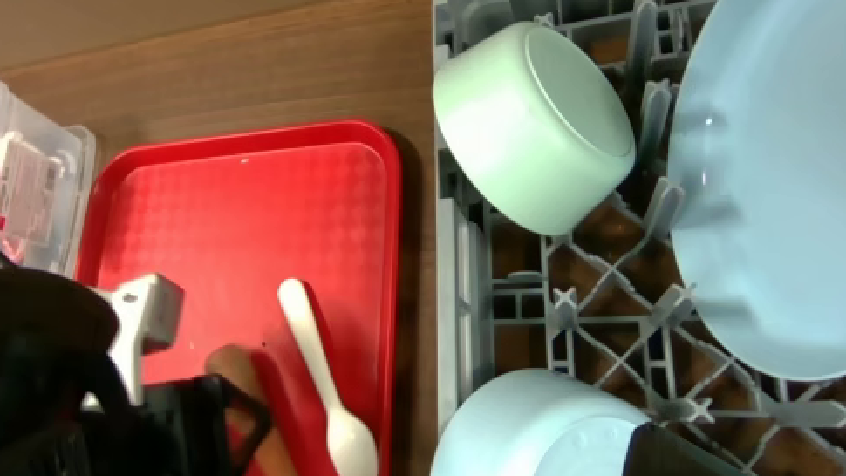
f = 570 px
Which side of the fingers is the red tray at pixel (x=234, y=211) on, and how far over? Roughly is fine. Use a full sentence.
Seen from the wrist camera, the red tray is offset from the fingertips by 10 cm to the left.
Tool tip moves 60 cm along its heading. Still short of the red tray afterwards? Yes or no?
No
